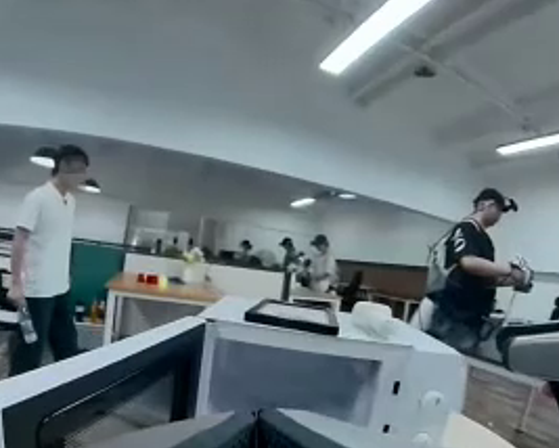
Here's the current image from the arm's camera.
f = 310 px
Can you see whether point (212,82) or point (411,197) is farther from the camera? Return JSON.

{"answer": "point (411,197)"}

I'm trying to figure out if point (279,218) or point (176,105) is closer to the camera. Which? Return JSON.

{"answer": "point (176,105)"}

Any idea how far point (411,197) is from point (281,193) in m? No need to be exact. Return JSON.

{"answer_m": 2.0}

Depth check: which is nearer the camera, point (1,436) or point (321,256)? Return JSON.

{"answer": "point (1,436)"}

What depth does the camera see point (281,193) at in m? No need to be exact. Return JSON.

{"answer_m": 5.2}

